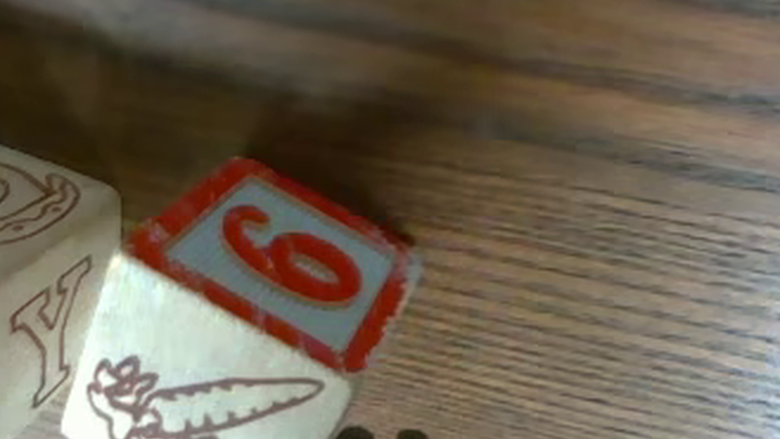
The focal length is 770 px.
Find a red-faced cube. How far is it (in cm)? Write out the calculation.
Pixel: (257, 290)
Edges: (111, 274), (347, 404)
Size in the image = sqrt((347 - 111)^2 + (404 - 274)^2) = 269 px
Physical size ≈ 3.0 cm
Distance from the camera = focal length * physical size / size in the image = 770 * 3.0 / 269 = 8.6 cm
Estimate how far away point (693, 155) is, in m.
0.09
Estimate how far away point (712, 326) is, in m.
0.10
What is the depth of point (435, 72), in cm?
9.4
